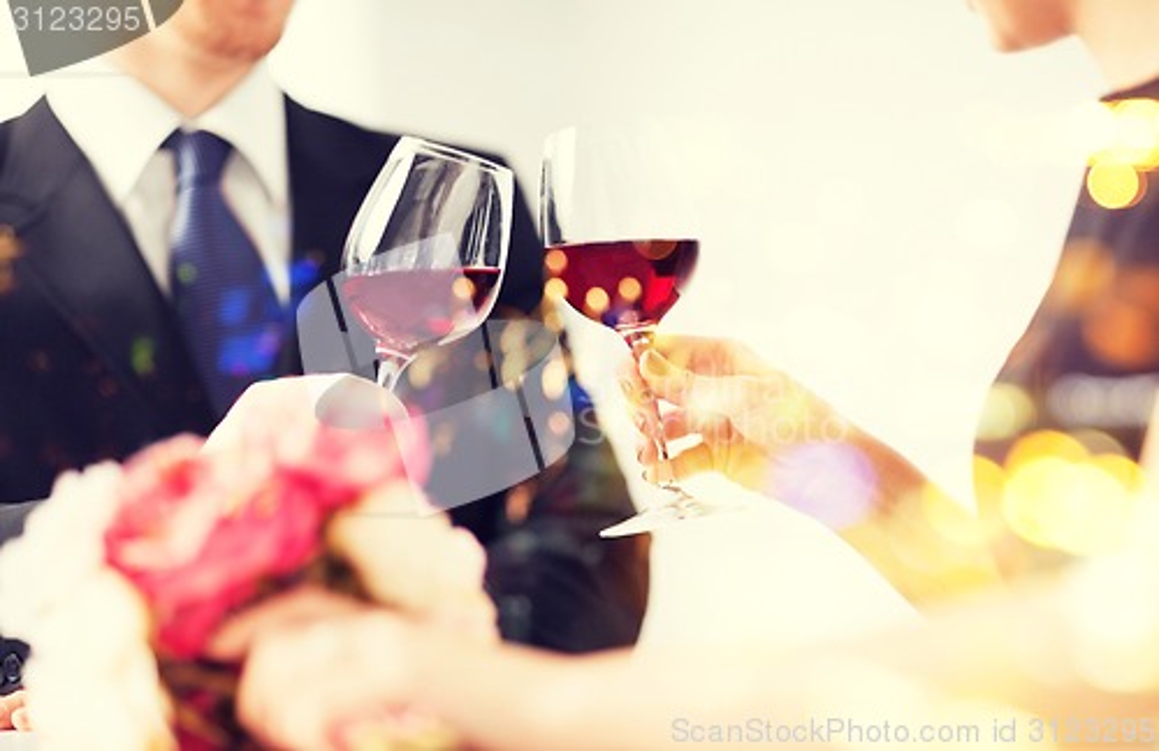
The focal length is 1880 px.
So which is further, the white dress shirt or the second wine glass seen at <620, 253>? The white dress shirt
Does a 0.4 ft opening suffice to grasp the second wine glass seen at <620, 253> across its width? (yes/no) Yes
i need the depth for the blue necktie
[feet] ~4.3 ft
